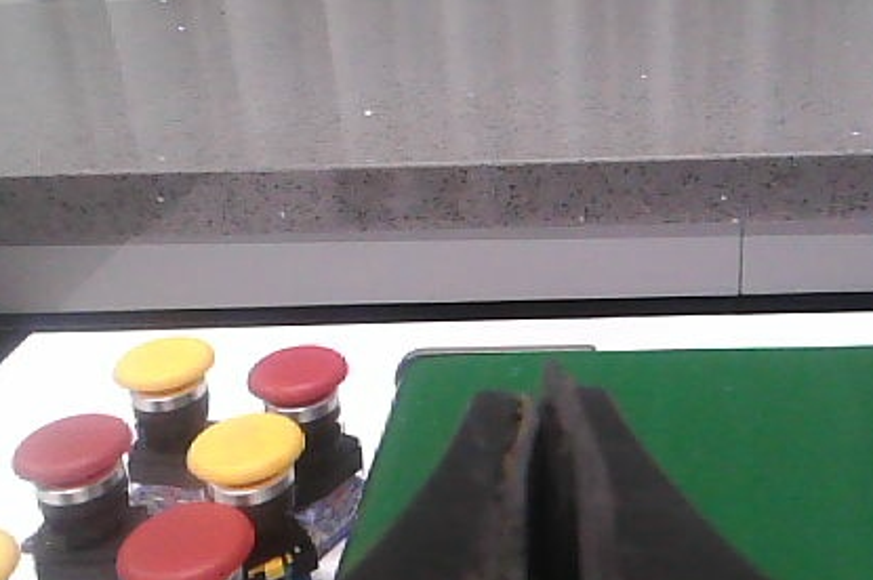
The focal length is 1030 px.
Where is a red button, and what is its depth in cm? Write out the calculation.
Location: (186, 549)
Endpoints: (120, 550), (251, 550)
Size in pixels = 251 - 120 = 131 px
Physical size ≈ 3.7 cm
Distance from the camera = focal length * physical size / size in pixels = 1030 * 3.7 / 131 = 29.1 cm
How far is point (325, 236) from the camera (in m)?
0.586
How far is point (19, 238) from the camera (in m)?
0.590
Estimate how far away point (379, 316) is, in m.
0.610
